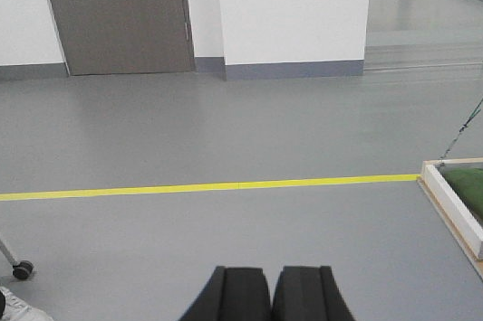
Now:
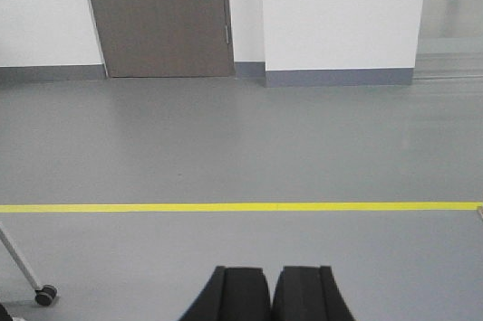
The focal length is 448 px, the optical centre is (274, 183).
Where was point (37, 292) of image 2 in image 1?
[15, 267]
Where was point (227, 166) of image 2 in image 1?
[190, 152]
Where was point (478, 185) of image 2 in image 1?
[419, 160]
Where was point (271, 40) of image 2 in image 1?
[229, 35]
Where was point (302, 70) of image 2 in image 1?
[260, 64]
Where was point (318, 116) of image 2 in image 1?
[276, 105]
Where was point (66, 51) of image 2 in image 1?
[27, 50]
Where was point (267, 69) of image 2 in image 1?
[227, 63]
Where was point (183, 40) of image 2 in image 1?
[144, 37]
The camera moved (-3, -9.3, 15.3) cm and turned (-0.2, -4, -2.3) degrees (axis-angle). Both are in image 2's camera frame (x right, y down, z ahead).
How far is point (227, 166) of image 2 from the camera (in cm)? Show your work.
Match in image 1: (190, 152)
Lens distortion: small
Without the rotation = (190, 152) rotated by (0.2, 4, 2.3) degrees = (223, 148)
Disparity in y = 148 - 166 = -18 px
Pixels from centre = 148 - 183 = -35 px
Depth = (focal length · move down - pixels from centre · move ahead) / disparity = (448 · (-9.3) - (-35) · 15.3) / (-18) = (-4166.4 - (-535.5)) / (-18) = -3630.9 / (-18) = 201.7 cm
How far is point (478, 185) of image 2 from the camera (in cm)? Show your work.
Match in image 1: (419, 160)
Lens distortion: small
Without the rotation = (419, 160) rotated by (0.2, 4, 2.3) degrees = (455, 164)
Disparity in x = 455 - 478 = -23 px
Pixels from centre = 455 - 274 = 181 px
Depth = (focal length · move right - pixels from centre · move ahead) / disparity = (448 · (-3) - 181 · 15.3) / (-23) = (-1344 - 2769.3) / (-23) = -4113.3 / (-23) = 178.8 cm
